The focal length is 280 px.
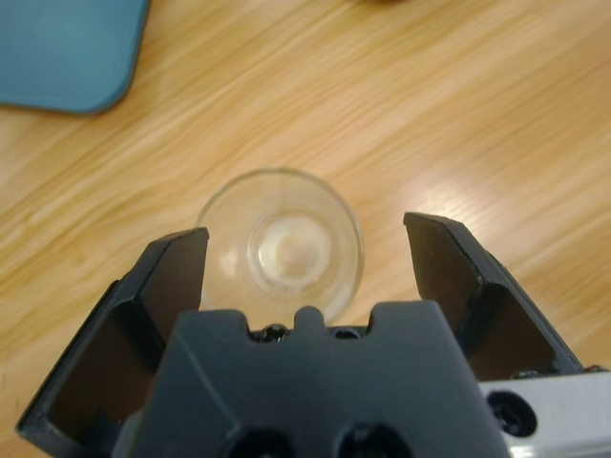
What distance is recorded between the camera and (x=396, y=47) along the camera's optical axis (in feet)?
0.634

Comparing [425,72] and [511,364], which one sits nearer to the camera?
[511,364]

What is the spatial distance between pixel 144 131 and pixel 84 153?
4.8 centimetres

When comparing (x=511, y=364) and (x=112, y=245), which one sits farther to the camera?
(x=112, y=245)

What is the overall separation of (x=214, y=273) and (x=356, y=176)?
119 millimetres

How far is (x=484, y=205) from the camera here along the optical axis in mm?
190

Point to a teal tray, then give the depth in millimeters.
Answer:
[67,48], 203 millimeters

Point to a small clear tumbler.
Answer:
(282, 243)

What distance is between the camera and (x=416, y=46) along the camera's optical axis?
0.632 ft

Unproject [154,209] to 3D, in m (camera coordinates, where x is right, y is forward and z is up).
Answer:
(-0.112, 0.201, 0.027)

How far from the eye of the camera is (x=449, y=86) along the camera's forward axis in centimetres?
19.1

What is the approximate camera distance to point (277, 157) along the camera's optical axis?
19.7cm

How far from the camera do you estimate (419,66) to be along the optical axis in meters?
0.192

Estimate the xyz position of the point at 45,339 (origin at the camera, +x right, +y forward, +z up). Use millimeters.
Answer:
(-197, 205, -68)

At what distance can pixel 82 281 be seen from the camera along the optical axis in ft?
0.669

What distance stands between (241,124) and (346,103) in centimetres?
7.4

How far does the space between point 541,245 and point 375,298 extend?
0.116 m

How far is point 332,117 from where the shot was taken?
0.640ft
